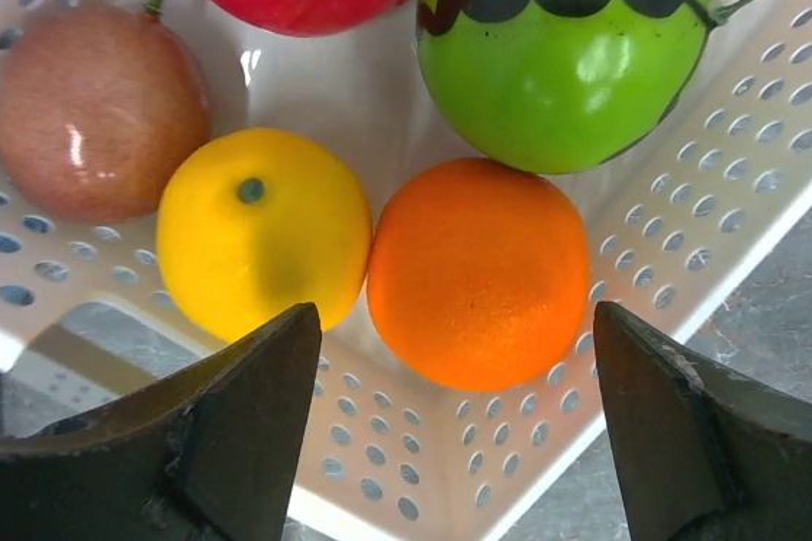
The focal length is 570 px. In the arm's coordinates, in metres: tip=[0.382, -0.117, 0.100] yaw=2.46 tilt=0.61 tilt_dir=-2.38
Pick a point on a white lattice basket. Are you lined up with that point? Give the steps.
White lattice basket: pixel (419, 472)
Going straight down, the gripper lands at: (449, 292)
Gap right in the image ≈ -0.009 m
Gap up in the image ≈ -0.077 m
Image right, in the arm's axes = (cos(yaw), sin(yaw)) = (cos(2.46), sin(2.46)) = (-0.777, 0.630)
Image up, in the arm's axes = (-sin(yaw), cos(yaw)) = (-0.630, -0.777)
Move = gap right · image right + gap up · image up = -0.009 · (-0.777, 0.630) + (-0.077) · (-0.630, -0.777) = (0.056, 0.054) m
New position = tip + move = (0.382, -0.117) + (0.056, 0.054) = (0.438, -0.063) m
Distance to move = √(0.056² + 0.054²) = 0.078 m
Lined up (within 0.02 m)? 0.078 ≥ 0.02, so no
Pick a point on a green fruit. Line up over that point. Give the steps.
Green fruit: pixel (567, 19)
Going straight down, the gripper lands at: (449, 292)
Gap right in the image ≈ 0.027 m
Gap up in the image ≈ 0.072 m
Image right, in the arm's axes = (cos(yaw), sin(yaw)) = (cos(2.46), sin(2.46)) = (-0.777, 0.630)
Image up, in the arm's axes = (-sin(yaw), cos(yaw)) = (-0.630, -0.777)
Move = gap right · image right + gap up · image up = 0.027 · (-0.777, 0.630) + 0.072 · (-0.630, -0.777) = (-0.066, -0.039) m
New position = tip + move = (0.382, -0.117) + (-0.066, -0.039) = (0.316, -0.156) m
Distance to move = √((-0.066)² + (-0.039)²) = 0.077 m
Already lined up (within 0.02 m)? 0.077 ≥ 0.02, so no
